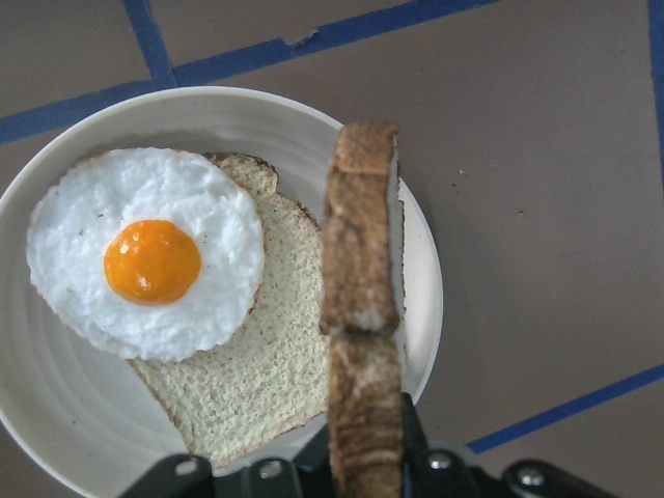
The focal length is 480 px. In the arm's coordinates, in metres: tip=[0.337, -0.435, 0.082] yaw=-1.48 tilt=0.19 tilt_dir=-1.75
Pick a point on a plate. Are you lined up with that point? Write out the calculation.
Plate: pixel (77, 409)
Going straight down, the gripper lands at: (334, 352)
Error right in the image ~ -0.116 m
Error up in the image ~ -0.021 m
Image right, in the arm's axes = (cos(yaw), sin(yaw)) = (cos(-1.48), sin(-1.48)) = (0.091, -0.996)
Image up, in the arm's axes = (-sin(yaw), cos(yaw)) = (0.996, 0.091)
Move = error right * image right + error up * image up = -0.116 * (0.091, -0.996) + (-0.021) * (0.996, 0.091) = (-0.031, 0.114) m
Target = tip + move = (0.337, -0.435) + (-0.031, 0.114) = (0.306, -0.321) m
Length of the move = sqrt((-0.031)**2 + 0.114**2) = 0.118 m
Lined up (within 0.02 m)? 0.118 >= 0.02, so no
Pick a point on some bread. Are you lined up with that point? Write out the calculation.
Bread: pixel (236, 394)
Going straight down, the gripper lands at: (334, 352)
Error right in the image ~ -0.046 m
Error up in the image ~ -0.018 m
Image right, in the arm's axes = (cos(yaw), sin(yaw)) = (cos(-1.48), sin(-1.48)) = (0.091, -0.996)
Image up, in the arm's axes = (-sin(yaw), cos(yaw)) = (0.996, 0.091)
Move = error right * image right + error up * image up = -0.046 * (0.091, -0.996) + (-0.018) * (0.996, 0.091) = (-0.022, 0.044) m
Target = tip + move = (0.337, -0.435) + (-0.022, 0.044) = (0.315, -0.391) m
Length of the move = sqrt((-0.022)**2 + 0.044**2) = 0.049 m
Lined up (within 0.02 m)? 0.049 >= 0.02, so no
